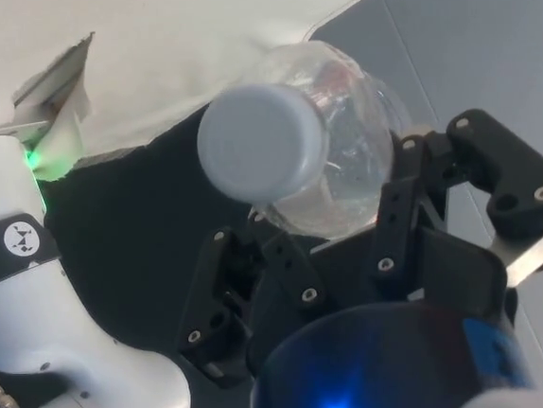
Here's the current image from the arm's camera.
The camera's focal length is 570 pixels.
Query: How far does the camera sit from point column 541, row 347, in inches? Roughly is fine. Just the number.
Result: 53
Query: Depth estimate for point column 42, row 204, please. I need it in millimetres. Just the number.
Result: 673
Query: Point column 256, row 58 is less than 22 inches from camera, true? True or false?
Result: false
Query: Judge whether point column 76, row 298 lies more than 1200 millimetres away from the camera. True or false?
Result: false
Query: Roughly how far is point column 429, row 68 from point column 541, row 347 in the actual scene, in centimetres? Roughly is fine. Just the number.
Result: 71
